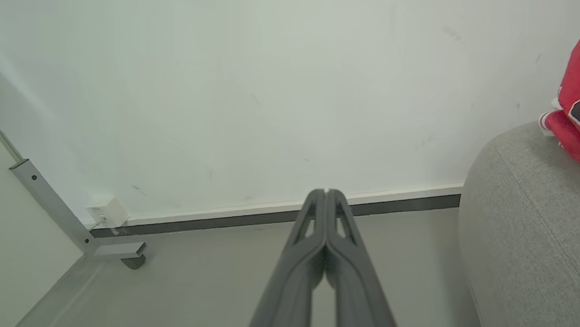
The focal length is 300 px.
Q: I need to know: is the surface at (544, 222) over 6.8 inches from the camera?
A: yes
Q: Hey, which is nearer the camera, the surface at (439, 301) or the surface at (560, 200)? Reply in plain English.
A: Going with the surface at (560, 200).
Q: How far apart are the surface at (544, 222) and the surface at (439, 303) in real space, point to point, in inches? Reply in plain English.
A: Looks like 14.0 inches.
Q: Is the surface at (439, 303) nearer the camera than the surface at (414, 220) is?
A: yes
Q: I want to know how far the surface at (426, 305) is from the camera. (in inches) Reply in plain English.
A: Roughly 20.8 inches from the viewpoint.
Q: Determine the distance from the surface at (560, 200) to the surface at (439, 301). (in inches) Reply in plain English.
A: Estimated: 14.5 inches.
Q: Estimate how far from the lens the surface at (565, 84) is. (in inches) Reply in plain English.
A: Depth: 10.2 inches.
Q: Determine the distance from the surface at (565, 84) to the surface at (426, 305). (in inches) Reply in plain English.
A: It's about 17.5 inches.
